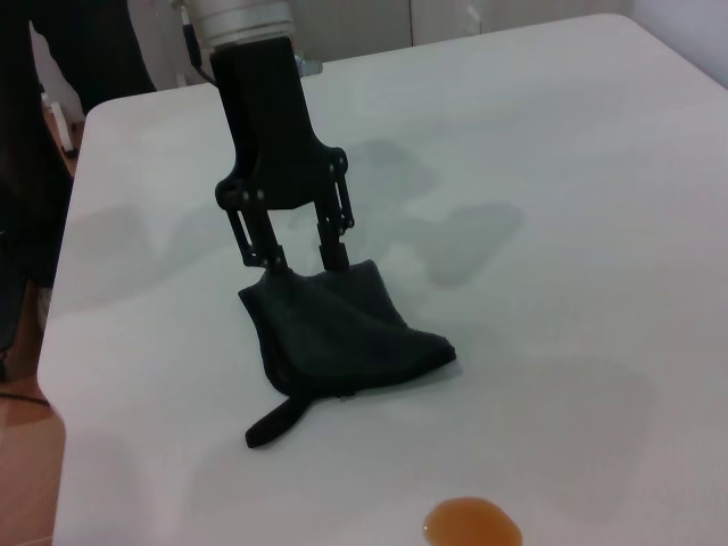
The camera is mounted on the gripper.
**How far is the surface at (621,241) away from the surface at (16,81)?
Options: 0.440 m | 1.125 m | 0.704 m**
1.125 m

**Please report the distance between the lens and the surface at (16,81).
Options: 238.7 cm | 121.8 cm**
121.8 cm

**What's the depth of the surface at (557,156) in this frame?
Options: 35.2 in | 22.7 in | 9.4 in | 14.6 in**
22.7 in

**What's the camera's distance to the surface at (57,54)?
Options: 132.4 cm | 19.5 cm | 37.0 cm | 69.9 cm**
132.4 cm

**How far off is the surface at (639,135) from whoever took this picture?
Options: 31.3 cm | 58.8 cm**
58.8 cm

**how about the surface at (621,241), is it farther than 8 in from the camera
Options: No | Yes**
Yes

